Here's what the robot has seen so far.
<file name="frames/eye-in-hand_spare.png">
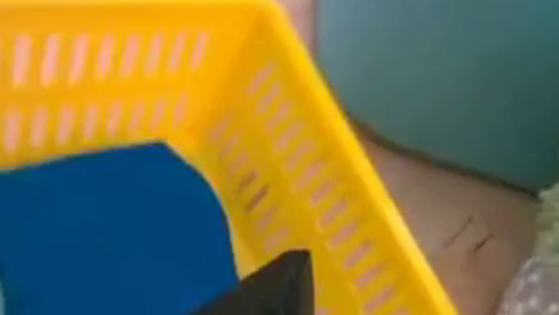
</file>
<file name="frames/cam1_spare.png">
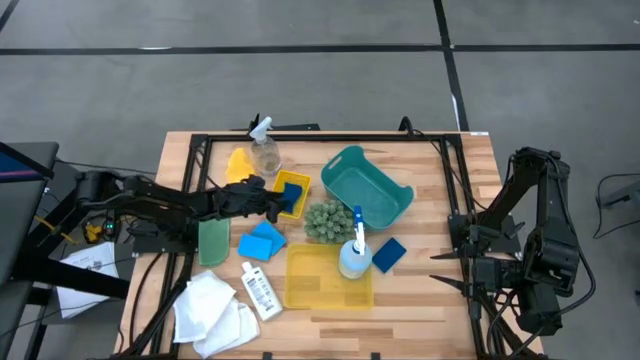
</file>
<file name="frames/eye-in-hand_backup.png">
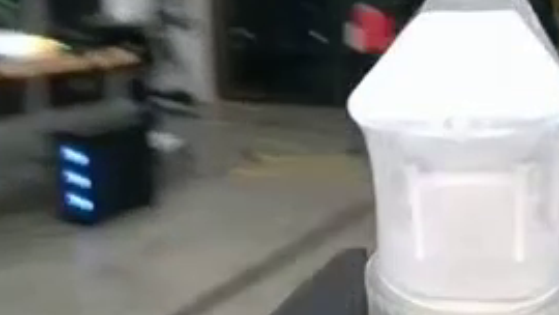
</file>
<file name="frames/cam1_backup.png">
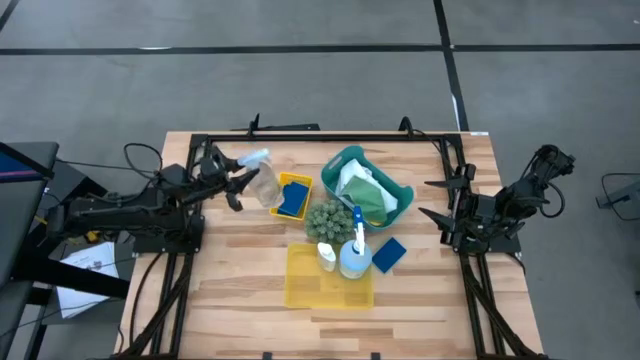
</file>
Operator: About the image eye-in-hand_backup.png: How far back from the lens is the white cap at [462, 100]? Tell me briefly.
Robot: Close to 0.075 metres.
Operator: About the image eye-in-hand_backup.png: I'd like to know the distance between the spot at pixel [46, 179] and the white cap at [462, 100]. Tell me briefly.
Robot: 4.067 metres or so.
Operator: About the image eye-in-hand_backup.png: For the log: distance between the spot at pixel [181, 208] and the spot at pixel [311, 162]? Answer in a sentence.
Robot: They're about 1.101 metres apart.
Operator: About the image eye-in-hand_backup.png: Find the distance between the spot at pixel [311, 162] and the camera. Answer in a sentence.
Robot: It's 4.619 metres away.
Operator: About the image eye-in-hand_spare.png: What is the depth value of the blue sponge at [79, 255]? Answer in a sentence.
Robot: It's roughly 0.192 metres from the lens.
